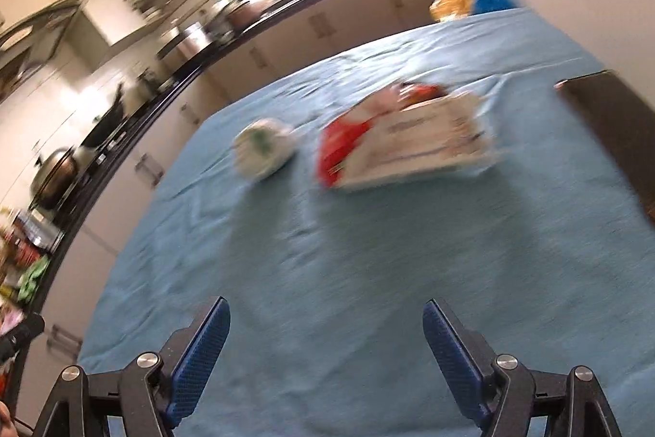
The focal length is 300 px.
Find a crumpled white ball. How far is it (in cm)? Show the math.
Pixel: (264, 148)
Edges: (235, 166), (292, 128)
Size in the image = √((292 - 235)² + (166 - 128)²) = 69 px
True size ≈ 7.3 cm
Distance = focal length × true size / size in the image = 300 × 7.3 / 69 = 31.7 cm
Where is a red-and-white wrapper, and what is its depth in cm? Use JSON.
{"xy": [403, 143], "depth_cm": 20.0}
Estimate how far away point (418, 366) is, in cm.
13.1
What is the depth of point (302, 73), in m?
0.49
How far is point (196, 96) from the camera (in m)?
1.39
